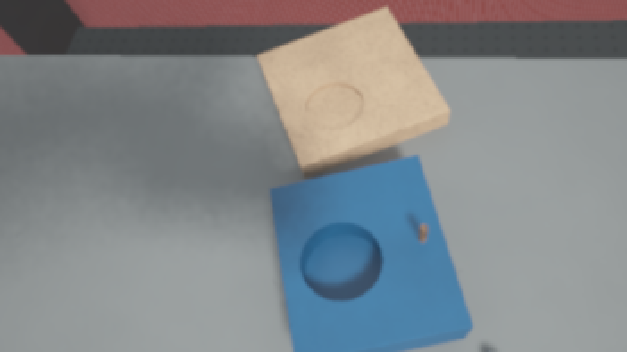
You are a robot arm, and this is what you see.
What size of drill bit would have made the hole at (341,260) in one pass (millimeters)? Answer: 48
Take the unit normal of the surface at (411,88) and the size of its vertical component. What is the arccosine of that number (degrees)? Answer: 0
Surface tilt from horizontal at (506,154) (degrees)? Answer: 0
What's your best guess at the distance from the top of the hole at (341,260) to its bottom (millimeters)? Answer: 20
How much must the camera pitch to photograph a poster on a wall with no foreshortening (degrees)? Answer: 59
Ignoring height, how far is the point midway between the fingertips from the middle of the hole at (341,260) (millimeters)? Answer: 74
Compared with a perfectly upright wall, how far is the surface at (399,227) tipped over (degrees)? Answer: 90
